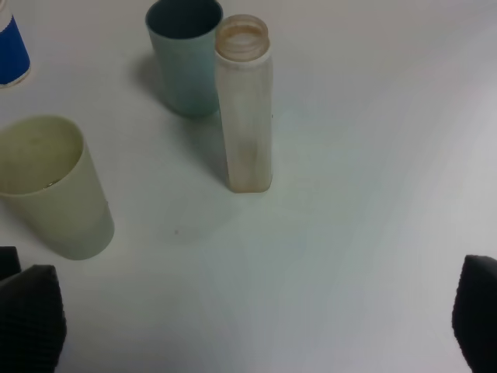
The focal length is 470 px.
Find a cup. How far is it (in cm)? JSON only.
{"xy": [50, 190], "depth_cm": 28.9}
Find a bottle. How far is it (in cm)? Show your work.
Location: (245, 116)
Opposite edges: (219, 104), (271, 103)
Apparent span = √((271 - 219)² + (104 - 103)²) = 52 px
Physical span ≈ 3.9 cm
Distance = focal length · physical span / apparent span = 470 · 3.9 / 52 = 35.2 cm
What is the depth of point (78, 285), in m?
0.356
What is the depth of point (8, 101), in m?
0.482
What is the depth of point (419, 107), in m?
0.477
